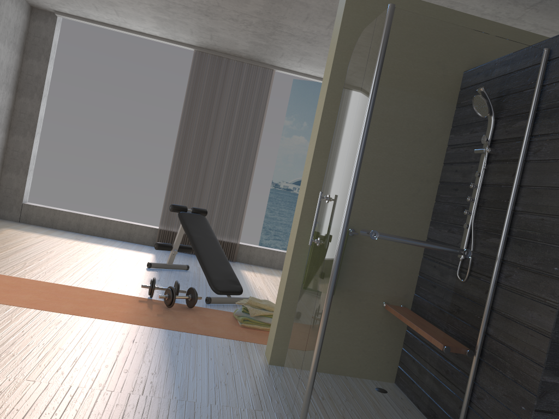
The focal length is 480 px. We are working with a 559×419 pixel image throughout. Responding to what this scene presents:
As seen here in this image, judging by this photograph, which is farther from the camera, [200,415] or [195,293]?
[195,293]

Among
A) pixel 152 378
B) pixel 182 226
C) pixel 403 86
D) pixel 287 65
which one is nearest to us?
pixel 403 86

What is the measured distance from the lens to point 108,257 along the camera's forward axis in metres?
5.39

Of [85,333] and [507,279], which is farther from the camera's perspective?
[85,333]

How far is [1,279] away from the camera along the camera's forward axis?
12.3 feet

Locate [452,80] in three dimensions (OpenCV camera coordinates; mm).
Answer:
(823, -615, 2305)

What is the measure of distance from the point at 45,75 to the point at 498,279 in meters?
6.04

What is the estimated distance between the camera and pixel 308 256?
9.16 feet

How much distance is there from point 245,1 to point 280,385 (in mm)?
3401

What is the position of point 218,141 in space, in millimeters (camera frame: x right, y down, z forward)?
(-844, -942, 6654)

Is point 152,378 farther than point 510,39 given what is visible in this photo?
No

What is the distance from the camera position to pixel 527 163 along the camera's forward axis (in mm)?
2387

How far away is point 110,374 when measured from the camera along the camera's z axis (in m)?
2.53

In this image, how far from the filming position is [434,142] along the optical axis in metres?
2.32

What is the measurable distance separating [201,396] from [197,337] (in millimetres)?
905

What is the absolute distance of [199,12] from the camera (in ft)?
16.6

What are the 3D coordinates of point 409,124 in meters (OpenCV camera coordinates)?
(0.61, -0.40, 2.29)

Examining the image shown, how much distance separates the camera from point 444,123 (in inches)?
91.1

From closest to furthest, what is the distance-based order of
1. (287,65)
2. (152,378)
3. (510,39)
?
1. (152,378)
2. (510,39)
3. (287,65)

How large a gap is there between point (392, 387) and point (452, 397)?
0.32m

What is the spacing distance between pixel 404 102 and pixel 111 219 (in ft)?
17.3

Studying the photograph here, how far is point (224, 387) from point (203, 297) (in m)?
1.91

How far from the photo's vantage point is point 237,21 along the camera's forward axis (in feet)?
16.6
